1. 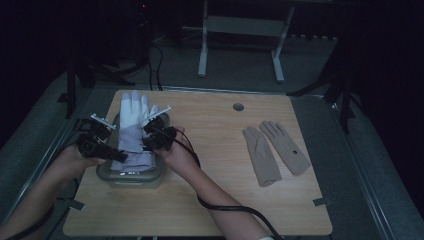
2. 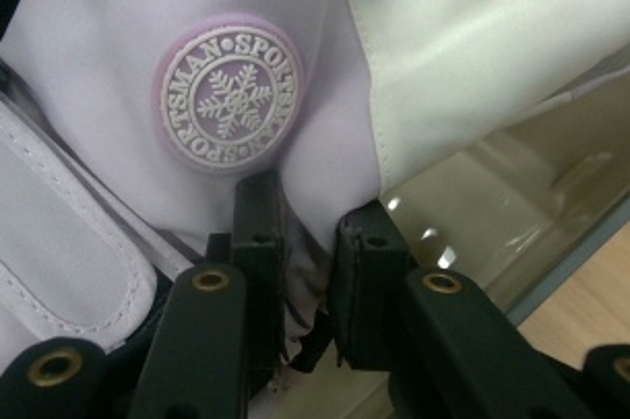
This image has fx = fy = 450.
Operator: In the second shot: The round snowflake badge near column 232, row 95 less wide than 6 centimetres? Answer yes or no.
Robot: Yes.
